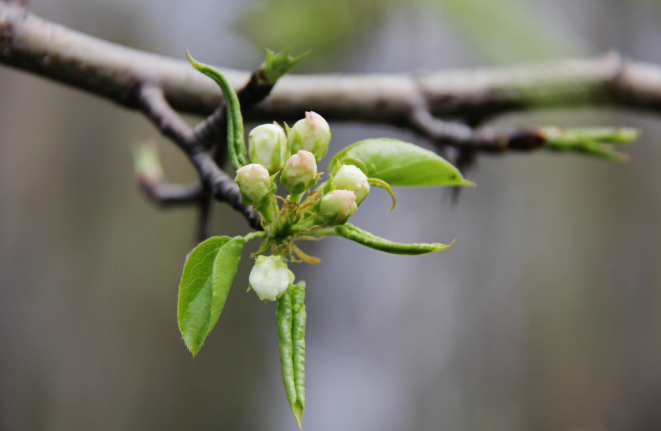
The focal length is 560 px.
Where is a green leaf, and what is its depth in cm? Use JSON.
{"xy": [401, 164], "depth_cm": 11.9}
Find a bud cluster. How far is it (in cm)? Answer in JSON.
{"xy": [297, 181], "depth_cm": 10.3}
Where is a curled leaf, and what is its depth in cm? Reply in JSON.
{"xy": [232, 114], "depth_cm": 10.7}
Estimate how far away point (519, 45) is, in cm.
10.3
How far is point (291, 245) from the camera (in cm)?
11.1
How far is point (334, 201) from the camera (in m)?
0.10
